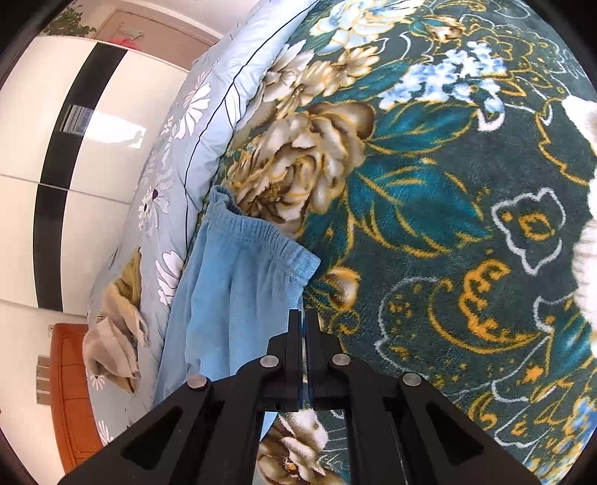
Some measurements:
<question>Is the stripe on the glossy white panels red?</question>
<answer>No, the stripe is black.</answer>
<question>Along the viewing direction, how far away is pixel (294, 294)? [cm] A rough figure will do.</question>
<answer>18 cm</answer>
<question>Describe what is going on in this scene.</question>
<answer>A gripper is held over a bed covered with a dark green floral blanket and a light blue flowered cover. A blue garment with an elastic waistband lies in front of the gripper, and a beige and brown cloth is bunched up farther away. Glossy white panels with a black stripe stand beyond the bed.</answer>
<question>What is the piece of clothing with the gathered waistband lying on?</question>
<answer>The bedding on the bed</answer>
